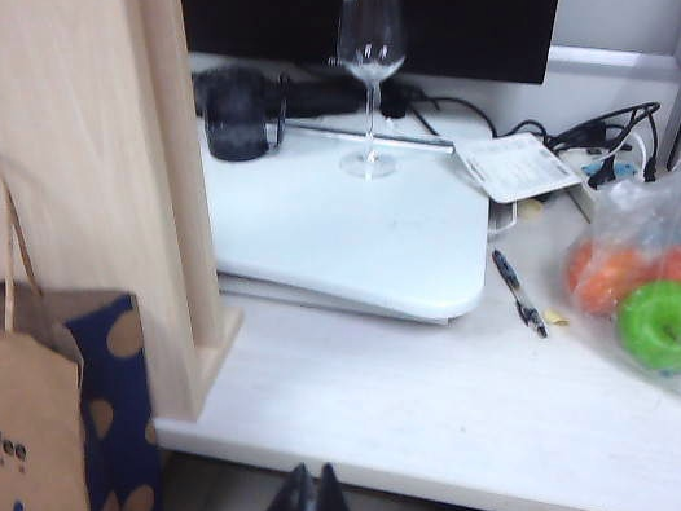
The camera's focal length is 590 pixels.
Estimate the distance that separates the spot at (x=620, y=87) and the spot at (x=660, y=488). Report lengths in cm.
59.6

Estimate the distance that separates the spot at (x=3, y=139) and the spot at (x=673, y=424). Report lengths in cm.
54.1

Estimate the distance that separates the spot at (x=231, y=118) and the spot at (x=458, y=417). Report lengths in cm.
44.3

